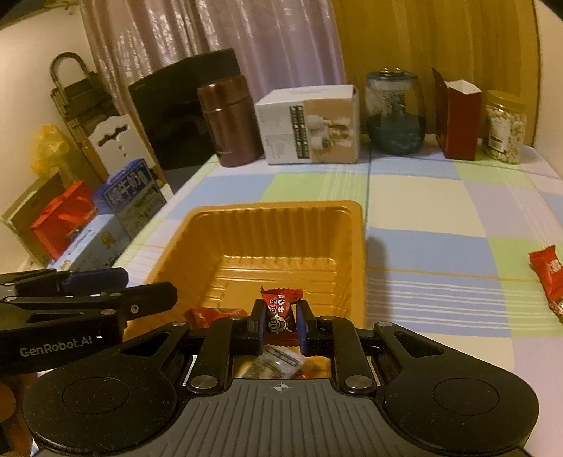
[request] How far is the spot at pixel (237,42) to the spot at pixel (274,204) in centimetres?
[reply] 140.9cm
[request] The spot at pixel (420,244) — depth in centimetres?
[reply] 29.0cm
[request] camera to the spot at pixel (277,368) distance pls
Use centimetres.
[reply] 20.0cm
[request] How do the spot at pixel (274,204) and the spot at pixel (327,19) compare, which is closer to the camera?
[reply] the spot at pixel (274,204)
